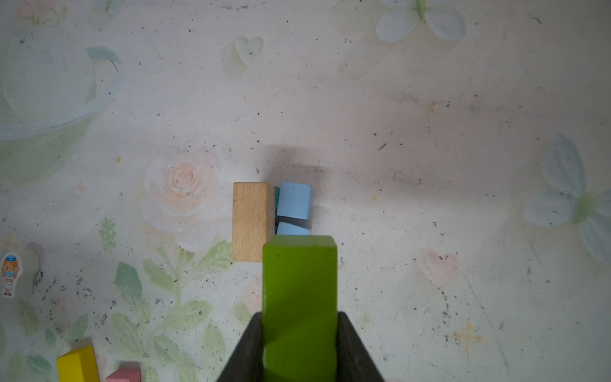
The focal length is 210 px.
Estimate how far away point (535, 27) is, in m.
0.210
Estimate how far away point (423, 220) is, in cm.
21.3
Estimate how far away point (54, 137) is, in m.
0.267
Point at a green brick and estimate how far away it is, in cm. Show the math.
Location: (300, 259)
Edges: (262, 308), (336, 308)
Size in the image = 336 - 262 = 74 px
True size ≈ 2.9 cm
Depth = focal length * true size / size in the image = 210 * 2.9 / 74 = 8.2 cm
